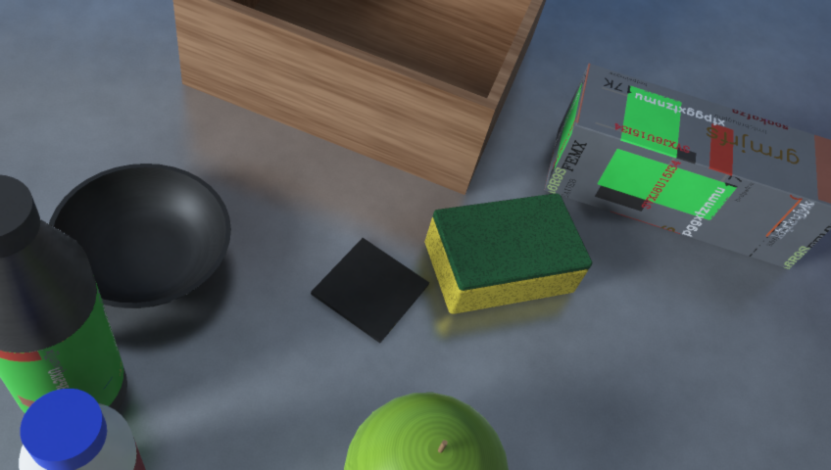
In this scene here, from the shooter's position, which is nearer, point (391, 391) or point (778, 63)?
point (391, 391)

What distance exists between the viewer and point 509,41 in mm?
643

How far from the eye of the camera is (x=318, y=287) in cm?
47.8

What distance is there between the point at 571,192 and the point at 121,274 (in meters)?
0.31

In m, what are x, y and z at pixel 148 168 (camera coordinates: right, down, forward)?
(-0.167, -0.041, 0.481)

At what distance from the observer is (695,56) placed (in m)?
0.68

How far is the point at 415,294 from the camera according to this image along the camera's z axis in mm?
487

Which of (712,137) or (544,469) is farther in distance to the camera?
(712,137)

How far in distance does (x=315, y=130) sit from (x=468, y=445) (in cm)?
27.2

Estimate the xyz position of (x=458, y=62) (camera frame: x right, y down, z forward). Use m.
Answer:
(0.034, -0.139, 0.618)

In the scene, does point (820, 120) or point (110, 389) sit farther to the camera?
point (820, 120)

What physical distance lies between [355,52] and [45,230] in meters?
0.24

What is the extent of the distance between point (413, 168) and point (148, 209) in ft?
0.59

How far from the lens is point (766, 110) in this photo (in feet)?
2.14

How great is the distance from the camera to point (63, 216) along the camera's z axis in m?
0.45

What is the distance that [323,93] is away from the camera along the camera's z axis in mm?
517

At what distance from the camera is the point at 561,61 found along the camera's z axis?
0.65 metres
